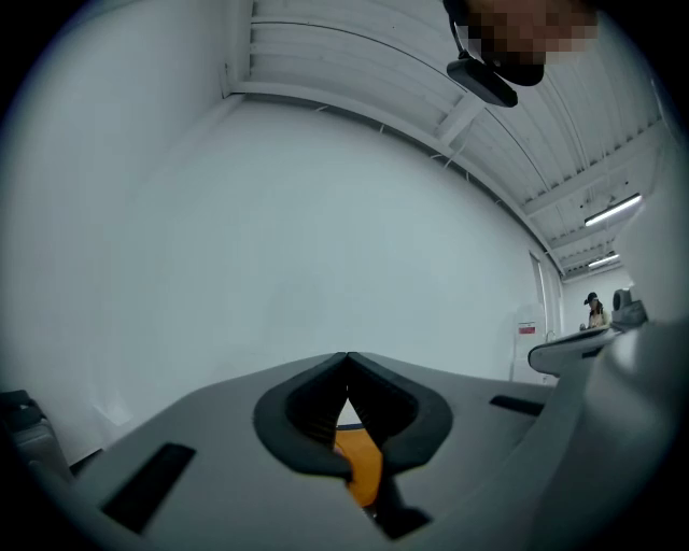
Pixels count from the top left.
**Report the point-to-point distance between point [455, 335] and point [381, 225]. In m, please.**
0.789 metres.

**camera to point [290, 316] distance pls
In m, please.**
0.613 metres.

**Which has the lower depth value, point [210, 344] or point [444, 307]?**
Point [210, 344].

